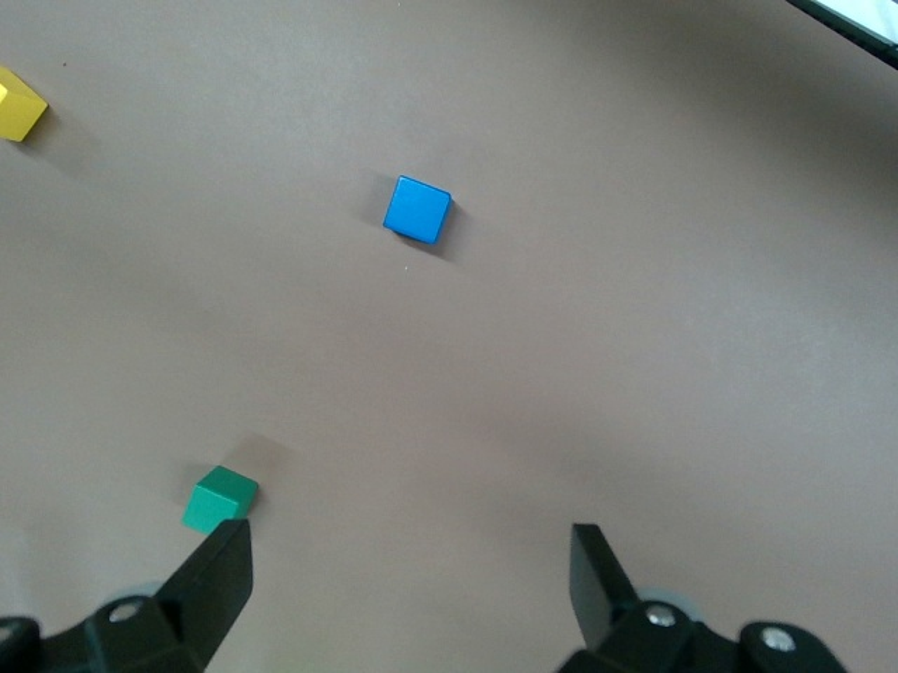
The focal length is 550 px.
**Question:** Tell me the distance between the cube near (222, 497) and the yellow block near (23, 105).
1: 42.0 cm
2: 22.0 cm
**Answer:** 1

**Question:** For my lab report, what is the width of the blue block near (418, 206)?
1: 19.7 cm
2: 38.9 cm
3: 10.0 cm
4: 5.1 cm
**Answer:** 4

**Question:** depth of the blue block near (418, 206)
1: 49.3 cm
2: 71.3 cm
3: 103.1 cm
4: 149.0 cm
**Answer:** 1

